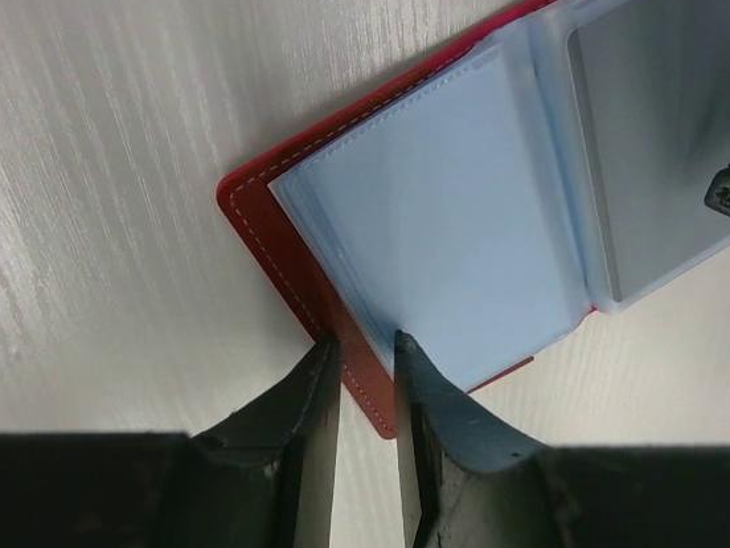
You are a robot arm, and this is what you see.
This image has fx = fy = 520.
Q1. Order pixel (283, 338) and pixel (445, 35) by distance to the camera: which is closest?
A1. The nearer one is pixel (445, 35).

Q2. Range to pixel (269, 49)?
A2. Around 11.1cm.

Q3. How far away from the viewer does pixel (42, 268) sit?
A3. I'd say 11.6cm.

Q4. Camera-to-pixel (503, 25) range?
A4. Its depth is about 12.4cm.

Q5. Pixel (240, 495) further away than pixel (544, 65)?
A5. No.

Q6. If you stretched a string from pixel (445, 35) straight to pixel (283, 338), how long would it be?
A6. Around 8.8cm.

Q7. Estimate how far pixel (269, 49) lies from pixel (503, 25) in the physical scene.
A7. Around 5.6cm.

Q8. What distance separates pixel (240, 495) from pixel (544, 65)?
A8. 11.8cm or so.

